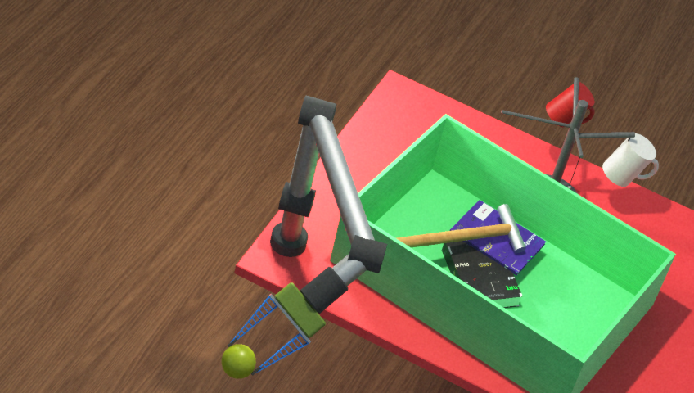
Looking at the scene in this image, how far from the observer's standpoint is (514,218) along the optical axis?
3.889 meters

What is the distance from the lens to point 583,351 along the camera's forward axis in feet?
12.000

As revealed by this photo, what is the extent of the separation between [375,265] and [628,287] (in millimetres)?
744

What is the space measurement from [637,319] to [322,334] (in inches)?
39.45

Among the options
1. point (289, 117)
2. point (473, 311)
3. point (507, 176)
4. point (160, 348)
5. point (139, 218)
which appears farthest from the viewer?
point (289, 117)

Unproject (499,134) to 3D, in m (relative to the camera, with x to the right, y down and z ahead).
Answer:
(0.363, -0.147, 4.087)

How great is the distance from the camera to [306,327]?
10.852ft

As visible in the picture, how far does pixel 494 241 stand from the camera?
3.777 m

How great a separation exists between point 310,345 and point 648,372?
1050 mm

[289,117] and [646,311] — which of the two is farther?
[289,117]

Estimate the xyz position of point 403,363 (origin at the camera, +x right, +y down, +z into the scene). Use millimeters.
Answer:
(146, 427, 4413)

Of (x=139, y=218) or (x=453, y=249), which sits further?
(x=139, y=218)

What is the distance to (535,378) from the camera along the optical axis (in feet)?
11.572

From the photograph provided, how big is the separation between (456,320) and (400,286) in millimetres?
141

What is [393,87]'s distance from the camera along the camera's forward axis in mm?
4141

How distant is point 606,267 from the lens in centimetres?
379.9

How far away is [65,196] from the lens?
4619 mm
